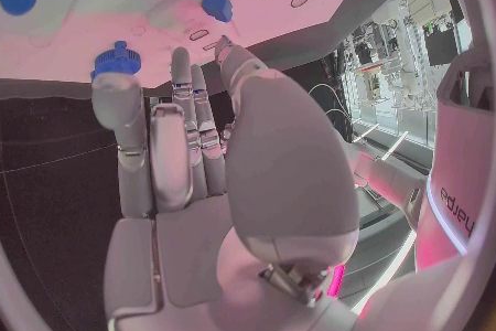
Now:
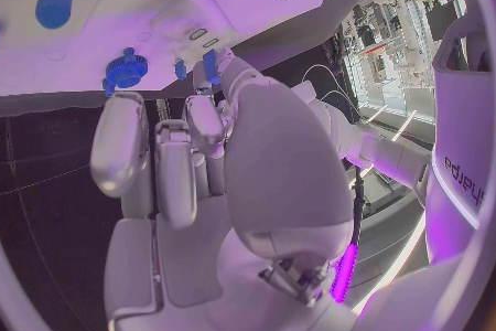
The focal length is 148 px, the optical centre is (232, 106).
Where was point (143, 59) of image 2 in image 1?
[136, 54]
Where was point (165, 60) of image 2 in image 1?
[161, 58]
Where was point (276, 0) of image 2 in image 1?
[286, 9]
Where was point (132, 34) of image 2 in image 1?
[125, 27]
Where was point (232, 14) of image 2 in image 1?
[238, 18]
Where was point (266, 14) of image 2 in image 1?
[273, 23]
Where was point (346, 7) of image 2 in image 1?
[352, 25]
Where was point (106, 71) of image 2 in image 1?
[95, 63]
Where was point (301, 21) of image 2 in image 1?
[306, 34]
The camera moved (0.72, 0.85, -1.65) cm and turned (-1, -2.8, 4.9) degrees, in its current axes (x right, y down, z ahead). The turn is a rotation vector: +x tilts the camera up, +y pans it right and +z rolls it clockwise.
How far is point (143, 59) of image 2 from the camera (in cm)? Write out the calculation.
Same point in image 1: (136, 54)
Lens distortion: too large to triangulate
Depth ≈ 17.4 cm
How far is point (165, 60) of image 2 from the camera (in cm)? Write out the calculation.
Same point in image 1: (161, 58)
Lens distortion: too large to triangulate
Depth ≈ 21.2 cm
